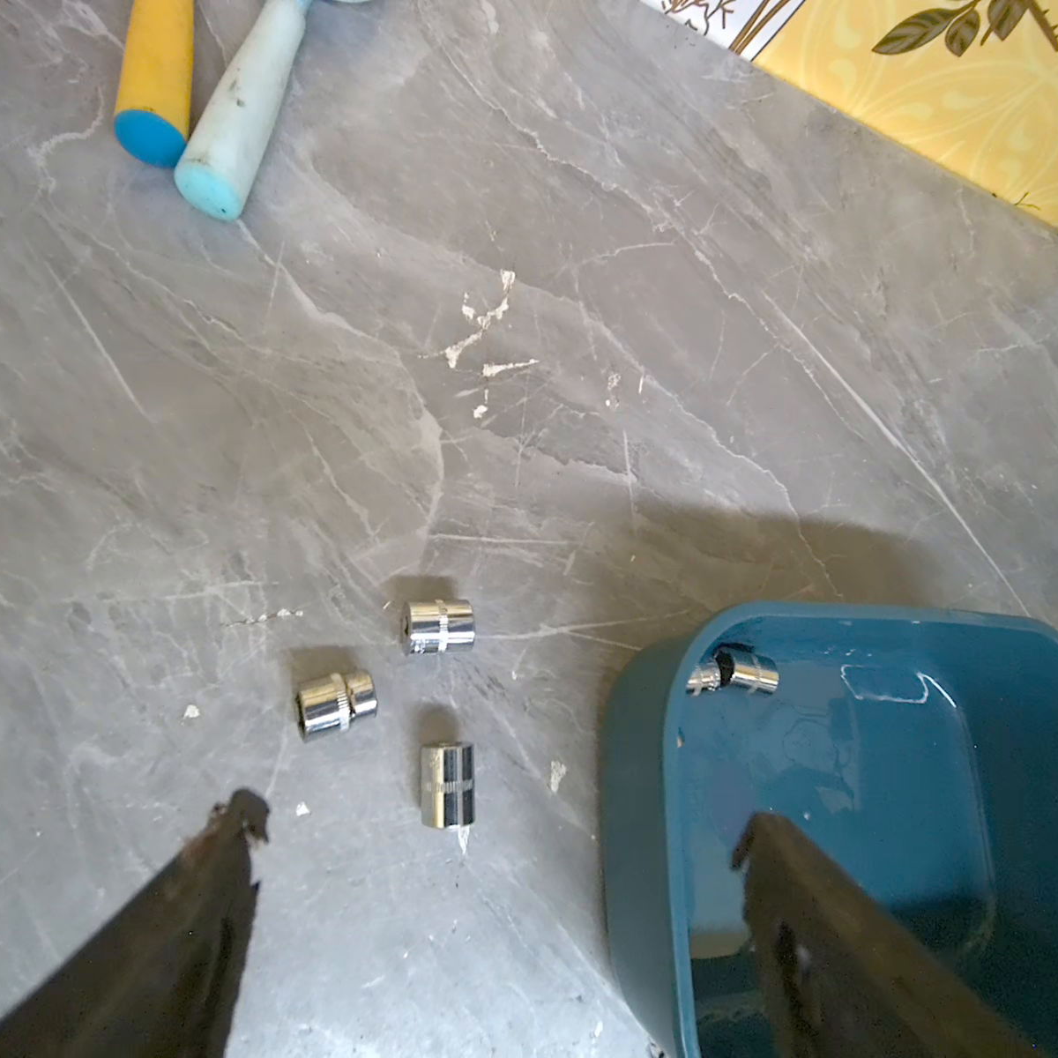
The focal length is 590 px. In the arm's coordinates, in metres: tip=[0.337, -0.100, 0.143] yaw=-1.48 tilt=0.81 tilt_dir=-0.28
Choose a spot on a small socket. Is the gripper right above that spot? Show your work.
Small socket: at (338, 699)
Going straight down, the gripper lands at: (362, 761)
Gap right in the picture ≈ -0.012 m
Gap up in the picture ≈ 0.020 m
Picture right, in the arm's axes = (cos(yaw), sin(yaw)) = (cos(-1.48), sin(-1.48)) = (0.091, -0.996)
Picture up, in the arm's axes = (-sin(yaw), cos(yaw)) = (0.996, 0.091)
Move = gap right × picture right + gap up × picture up = -0.012 × (0.091, -0.996) + 0.020 × (0.996, 0.091) = (0.019, 0.014) m
Target = tip + move = (0.337, -0.100) + (0.019, 0.014) = (0.356, -0.086) m
Length of the move = √(0.019² + 0.014²) = 0.024 m
Lined up (within 0.02 m)? 0.024 ≥ 0.02, so no
